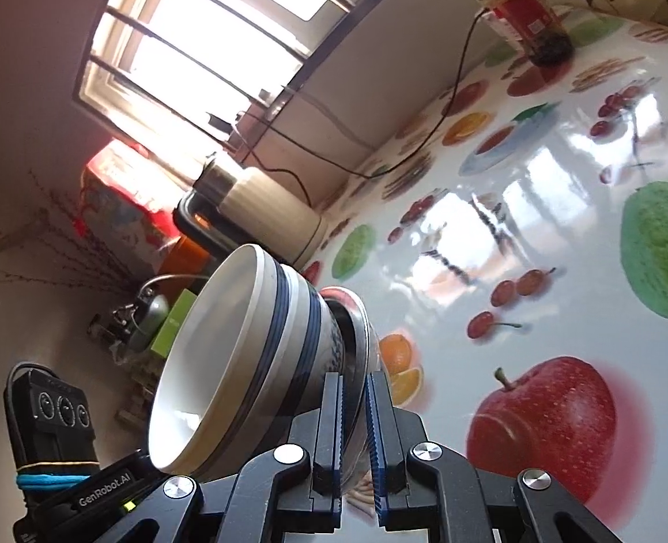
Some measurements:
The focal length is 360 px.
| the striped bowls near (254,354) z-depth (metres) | 0.107 |
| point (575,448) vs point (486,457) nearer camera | point (575,448) |
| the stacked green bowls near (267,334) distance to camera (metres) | Not in view. |
